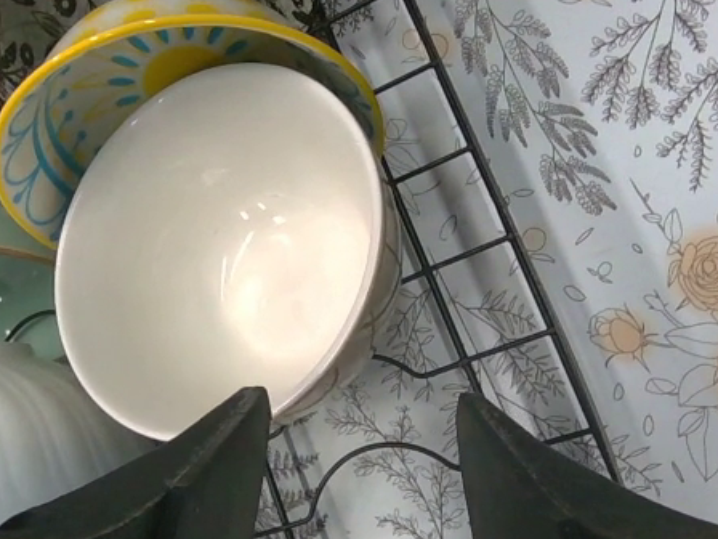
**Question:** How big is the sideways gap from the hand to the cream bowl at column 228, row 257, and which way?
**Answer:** Left 47 millimetres

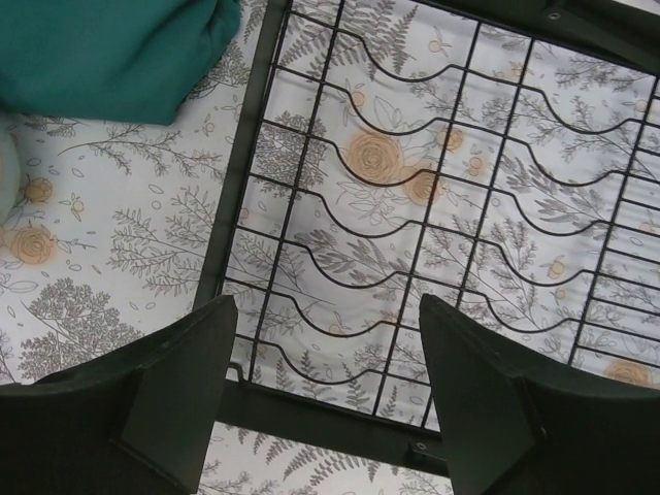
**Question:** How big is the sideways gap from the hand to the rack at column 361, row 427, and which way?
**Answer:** Right 21 millimetres

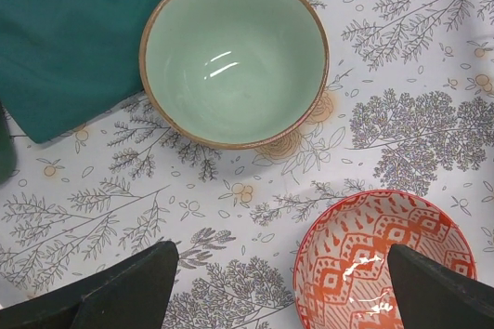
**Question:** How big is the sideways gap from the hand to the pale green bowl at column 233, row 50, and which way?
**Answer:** Left 37 millimetres

